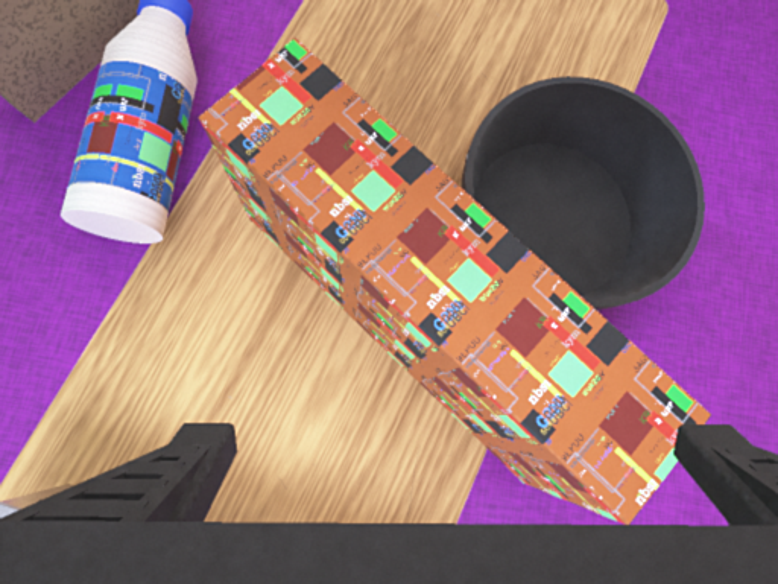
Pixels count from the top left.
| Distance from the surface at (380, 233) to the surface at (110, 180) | 16.1 centimetres |
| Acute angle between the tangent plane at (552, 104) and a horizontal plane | 81° |
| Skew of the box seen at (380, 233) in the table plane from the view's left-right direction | 44° |
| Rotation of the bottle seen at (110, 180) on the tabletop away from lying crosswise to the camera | 84° |
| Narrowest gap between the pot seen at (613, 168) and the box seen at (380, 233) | 1.4 centimetres |
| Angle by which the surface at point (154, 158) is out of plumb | 37° |
